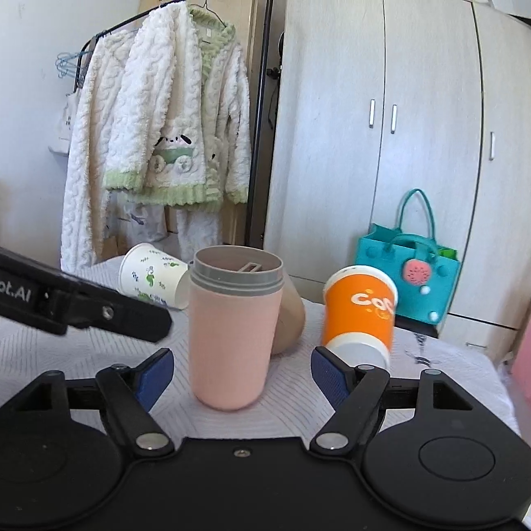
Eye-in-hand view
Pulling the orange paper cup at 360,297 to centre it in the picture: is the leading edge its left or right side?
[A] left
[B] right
A
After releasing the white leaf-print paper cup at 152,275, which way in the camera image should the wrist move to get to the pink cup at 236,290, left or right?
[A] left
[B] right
B
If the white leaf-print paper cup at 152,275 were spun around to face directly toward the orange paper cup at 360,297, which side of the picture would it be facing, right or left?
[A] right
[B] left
A
